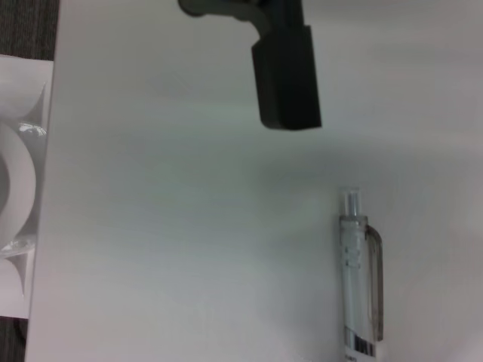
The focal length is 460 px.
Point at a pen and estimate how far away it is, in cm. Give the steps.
Position in the image: (361, 286)
Opposite edges: (341, 276), (383, 274)
Apparent size = sqrt((383 - 341)^2 + (276 - 274)^2) = 42 px
Actual size: about 1.6 cm
Distance from the camera = focal length * actual size / apparent size = 460 * 1.6 / 42 = 17.5 cm
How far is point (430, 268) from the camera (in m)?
0.180
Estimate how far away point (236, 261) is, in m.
0.184
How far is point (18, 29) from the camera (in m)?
0.974
